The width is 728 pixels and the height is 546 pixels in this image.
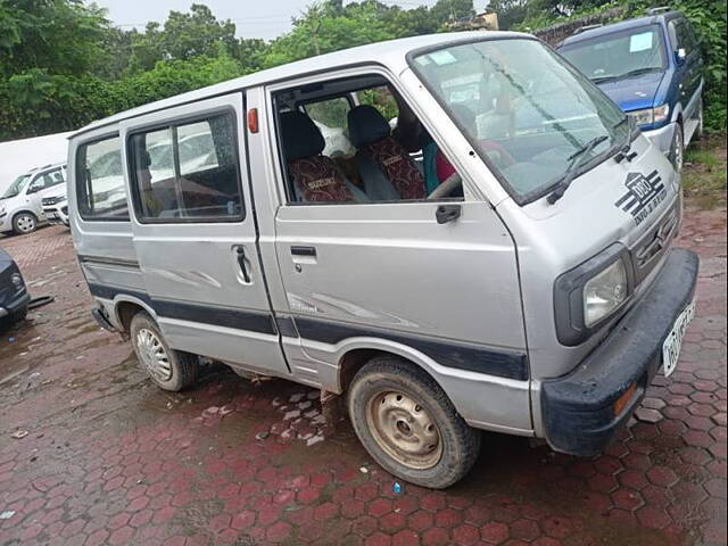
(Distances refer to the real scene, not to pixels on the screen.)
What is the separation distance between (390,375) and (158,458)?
1879 millimetres

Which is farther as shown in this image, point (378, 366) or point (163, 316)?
point (163, 316)

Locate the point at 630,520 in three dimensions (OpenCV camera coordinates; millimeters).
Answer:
(1125, 1043, 2408)

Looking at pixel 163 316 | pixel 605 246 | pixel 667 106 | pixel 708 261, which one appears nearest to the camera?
pixel 708 261

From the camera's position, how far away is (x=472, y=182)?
2.23m

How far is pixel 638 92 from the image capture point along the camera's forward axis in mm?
5820

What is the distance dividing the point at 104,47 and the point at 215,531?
31.9m

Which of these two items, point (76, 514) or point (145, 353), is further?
point (145, 353)

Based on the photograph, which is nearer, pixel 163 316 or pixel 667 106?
pixel 163 316

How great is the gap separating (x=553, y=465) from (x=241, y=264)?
6.27 ft

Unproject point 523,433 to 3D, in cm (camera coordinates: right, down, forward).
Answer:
(65, 66, 233)

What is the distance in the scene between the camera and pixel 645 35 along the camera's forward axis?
22.1 ft

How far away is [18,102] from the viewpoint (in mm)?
22203

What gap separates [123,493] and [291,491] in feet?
3.58

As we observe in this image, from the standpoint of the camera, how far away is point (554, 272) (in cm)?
204

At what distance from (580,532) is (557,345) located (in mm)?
906

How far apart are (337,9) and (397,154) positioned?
28371 mm

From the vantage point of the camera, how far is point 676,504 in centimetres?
242

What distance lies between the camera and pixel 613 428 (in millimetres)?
2137

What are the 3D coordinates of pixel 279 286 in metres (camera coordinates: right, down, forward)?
(-0.44, 0.07, 2.96)

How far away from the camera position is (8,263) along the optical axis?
23.6 feet

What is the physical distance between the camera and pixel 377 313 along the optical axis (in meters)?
2.60

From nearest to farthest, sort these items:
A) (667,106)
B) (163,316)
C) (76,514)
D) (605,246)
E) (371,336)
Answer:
(605,246)
(371,336)
(76,514)
(163,316)
(667,106)
